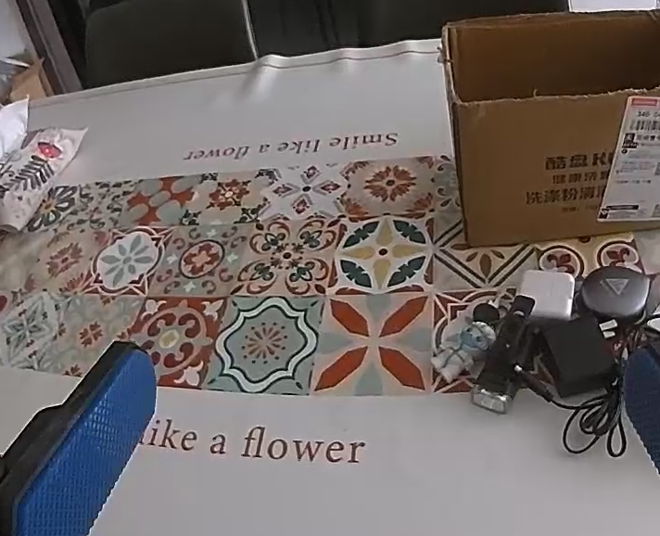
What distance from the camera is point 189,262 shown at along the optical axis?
56.4 centimetres

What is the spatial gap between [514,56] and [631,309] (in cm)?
26.7

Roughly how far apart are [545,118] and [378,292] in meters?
0.200

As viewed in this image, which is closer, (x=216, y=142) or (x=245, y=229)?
(x=245, y=229)

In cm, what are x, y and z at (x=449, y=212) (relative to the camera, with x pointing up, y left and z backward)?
(5.2, -11.3, -53.4)

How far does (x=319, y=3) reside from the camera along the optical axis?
5.579 feet

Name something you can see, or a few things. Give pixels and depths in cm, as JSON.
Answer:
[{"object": "snack bag", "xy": [26, 167], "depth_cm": 68.6}, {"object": "open cardboard box", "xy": [591, 125], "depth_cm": 38.2}]

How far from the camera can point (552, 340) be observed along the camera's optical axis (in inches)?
14.98

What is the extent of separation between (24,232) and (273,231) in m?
0.359

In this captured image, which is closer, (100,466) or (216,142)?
(100,466)

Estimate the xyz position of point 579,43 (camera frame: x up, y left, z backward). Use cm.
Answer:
(21.0, -23.6, -47.3)

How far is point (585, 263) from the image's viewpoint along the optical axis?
1.481ft

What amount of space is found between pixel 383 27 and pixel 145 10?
0.442 meters

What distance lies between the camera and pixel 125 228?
0.627 meters

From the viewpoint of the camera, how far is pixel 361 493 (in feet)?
1.195

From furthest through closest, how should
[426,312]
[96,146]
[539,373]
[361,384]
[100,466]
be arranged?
[96,146], [426,312], [361,384], [539,373], [100,466]

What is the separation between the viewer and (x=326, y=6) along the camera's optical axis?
5.583 ft

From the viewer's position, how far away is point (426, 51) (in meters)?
0.776
